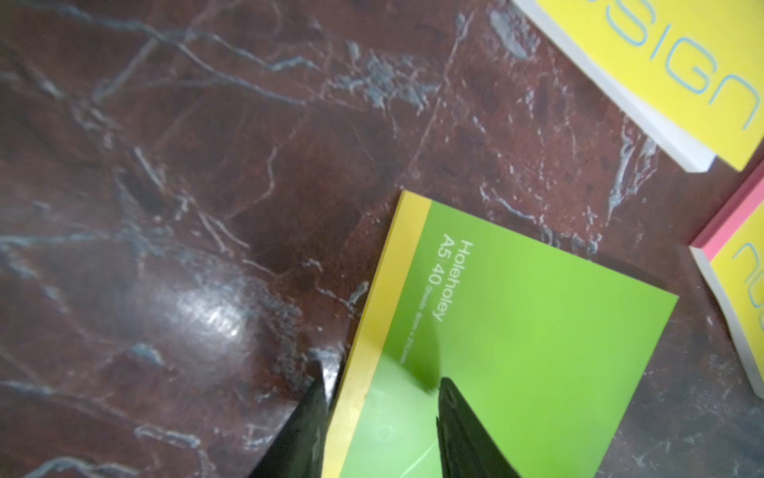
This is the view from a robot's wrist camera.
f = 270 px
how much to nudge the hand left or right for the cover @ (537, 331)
6.8 cm to the right
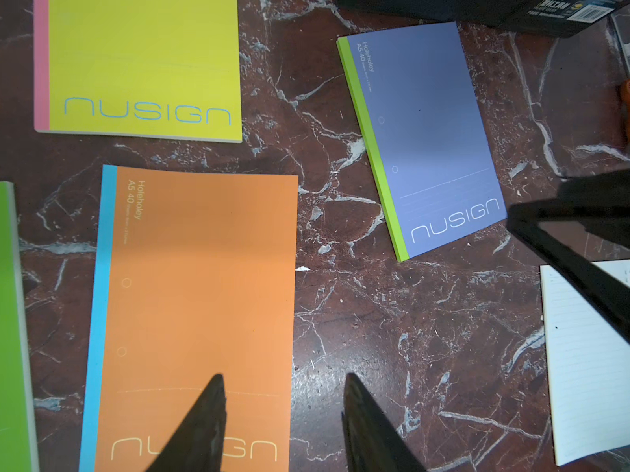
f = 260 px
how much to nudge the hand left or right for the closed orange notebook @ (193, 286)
6.9 cm to the left
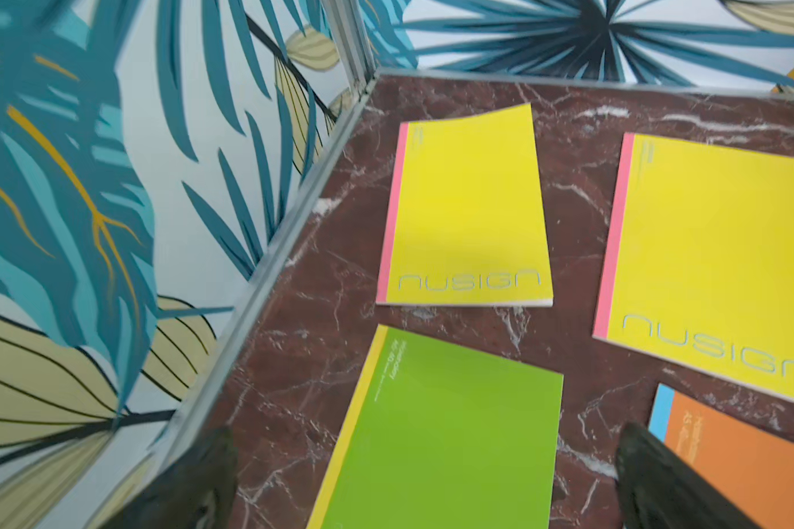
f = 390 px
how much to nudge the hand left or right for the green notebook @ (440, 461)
1.2 cm to the right
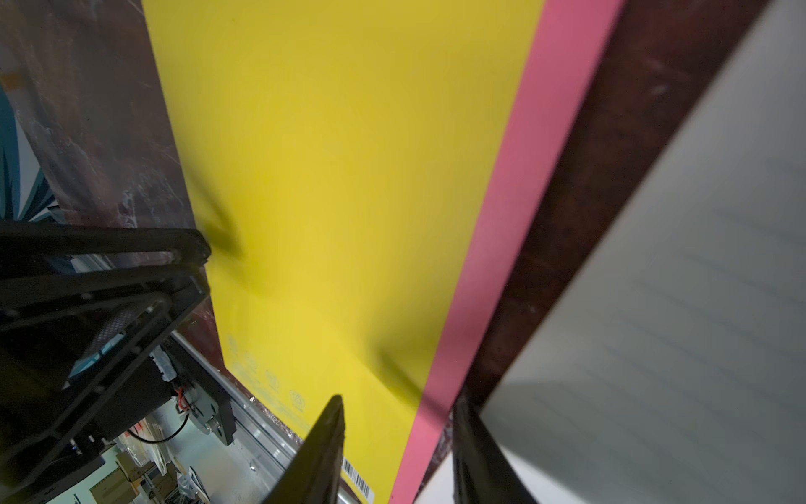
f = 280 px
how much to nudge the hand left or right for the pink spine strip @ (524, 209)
2.7 cm to the right
